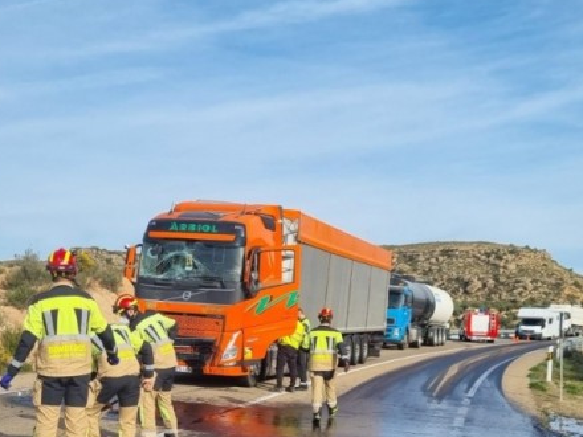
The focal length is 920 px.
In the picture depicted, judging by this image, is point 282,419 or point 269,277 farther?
point 269,277

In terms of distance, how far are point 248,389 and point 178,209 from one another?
4.34 metres

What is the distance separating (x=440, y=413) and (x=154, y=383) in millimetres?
8429

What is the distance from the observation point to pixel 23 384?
18.6 metres

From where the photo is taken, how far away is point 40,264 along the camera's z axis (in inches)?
1429

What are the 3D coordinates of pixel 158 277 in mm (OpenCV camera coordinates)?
(-2705, 1202, 18702)

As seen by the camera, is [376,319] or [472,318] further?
[472,318]

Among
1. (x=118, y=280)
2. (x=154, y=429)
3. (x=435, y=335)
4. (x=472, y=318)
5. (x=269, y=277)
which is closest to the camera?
(x=154, y=429)

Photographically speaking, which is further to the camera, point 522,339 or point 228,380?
point 522,339

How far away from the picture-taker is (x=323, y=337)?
14.2 metres

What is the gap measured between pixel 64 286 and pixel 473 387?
18796 millimetres

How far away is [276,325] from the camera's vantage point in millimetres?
19879

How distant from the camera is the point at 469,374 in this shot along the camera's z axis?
97.8 feet

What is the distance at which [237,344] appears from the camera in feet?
59.1

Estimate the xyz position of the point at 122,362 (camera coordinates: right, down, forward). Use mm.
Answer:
(-1674, 1425, 9072)

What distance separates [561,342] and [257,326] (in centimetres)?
875

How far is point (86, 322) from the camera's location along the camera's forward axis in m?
7.84

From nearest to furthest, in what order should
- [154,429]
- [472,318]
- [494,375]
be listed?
1. [154,429]
2. [494,375]
3. [472,318]

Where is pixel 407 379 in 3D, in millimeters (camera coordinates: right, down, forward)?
(3253, 4519, 25690)

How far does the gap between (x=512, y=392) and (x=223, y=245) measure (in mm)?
9796

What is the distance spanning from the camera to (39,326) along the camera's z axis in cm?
770

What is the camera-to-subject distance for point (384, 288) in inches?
1313

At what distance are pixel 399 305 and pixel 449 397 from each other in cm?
2125
